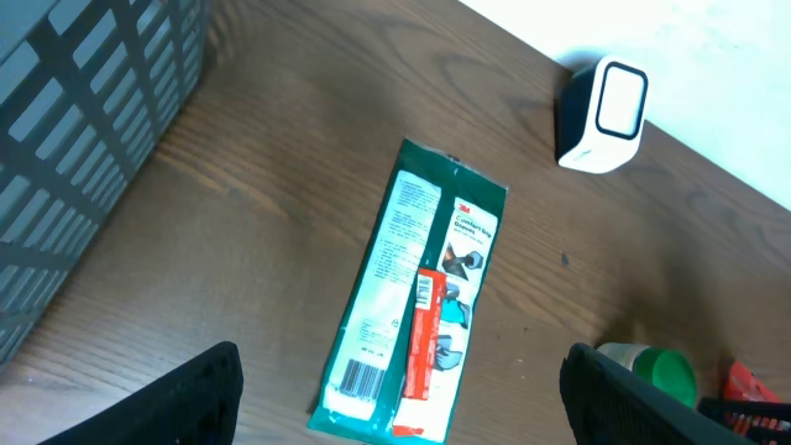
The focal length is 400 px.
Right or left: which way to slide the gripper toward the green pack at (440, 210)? right
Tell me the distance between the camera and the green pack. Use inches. 17.0
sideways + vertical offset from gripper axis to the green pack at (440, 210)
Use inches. 1.8 right, 4.2 down
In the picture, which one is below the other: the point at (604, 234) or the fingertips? the fingertips
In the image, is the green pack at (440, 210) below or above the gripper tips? above
